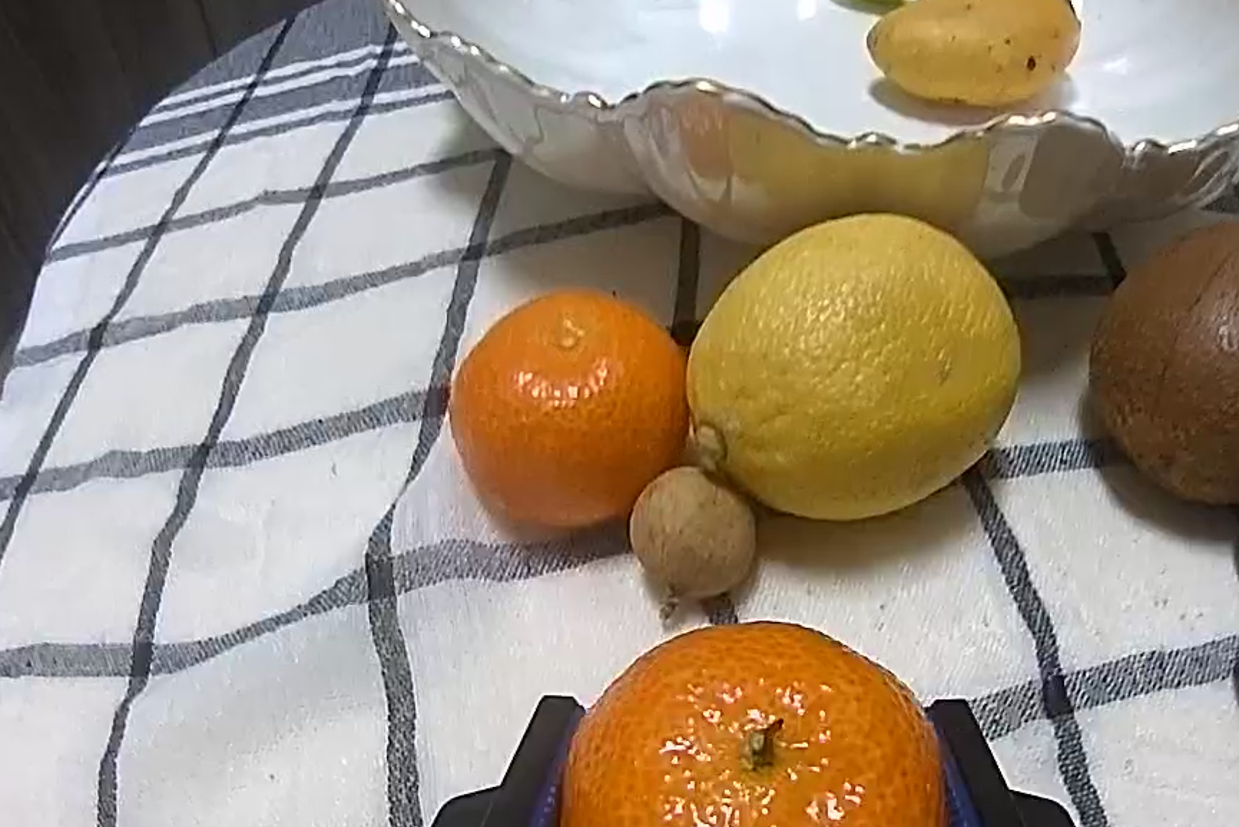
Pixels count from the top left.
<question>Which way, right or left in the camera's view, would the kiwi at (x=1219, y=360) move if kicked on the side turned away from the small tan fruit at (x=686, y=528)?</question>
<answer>left</answer>
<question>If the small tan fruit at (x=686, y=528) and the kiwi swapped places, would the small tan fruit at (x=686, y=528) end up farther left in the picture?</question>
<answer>no</answer>
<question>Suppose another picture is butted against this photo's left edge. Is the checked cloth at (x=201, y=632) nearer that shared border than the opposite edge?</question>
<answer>yes</answer>
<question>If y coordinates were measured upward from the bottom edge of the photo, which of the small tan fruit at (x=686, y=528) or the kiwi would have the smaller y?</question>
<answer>the small tan fruit</answer>
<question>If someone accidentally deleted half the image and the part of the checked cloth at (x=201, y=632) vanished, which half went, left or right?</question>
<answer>left</answer>
